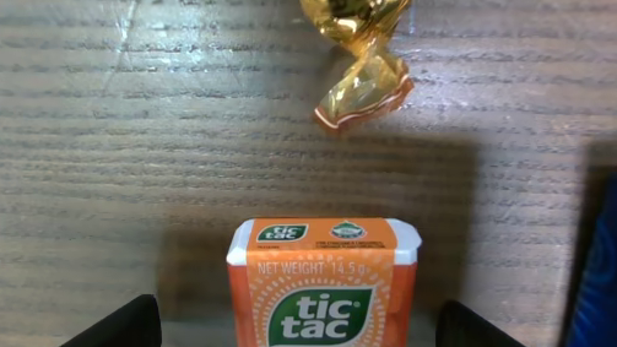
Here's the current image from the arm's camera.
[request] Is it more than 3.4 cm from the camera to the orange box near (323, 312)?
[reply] Yes
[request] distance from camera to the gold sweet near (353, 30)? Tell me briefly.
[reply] Roughly 6.6 cm.
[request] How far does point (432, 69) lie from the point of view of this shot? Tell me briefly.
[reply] About 7.9 cm.
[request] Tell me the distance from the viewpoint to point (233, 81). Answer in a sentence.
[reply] It's about 8.0 cm away.
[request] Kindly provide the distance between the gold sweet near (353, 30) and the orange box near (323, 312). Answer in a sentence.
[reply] That's roughly 5.2 cm.
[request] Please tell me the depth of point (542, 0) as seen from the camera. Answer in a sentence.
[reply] It's about 7.6 cm away.
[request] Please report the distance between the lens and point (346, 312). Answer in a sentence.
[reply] It's 7.7 cm away.
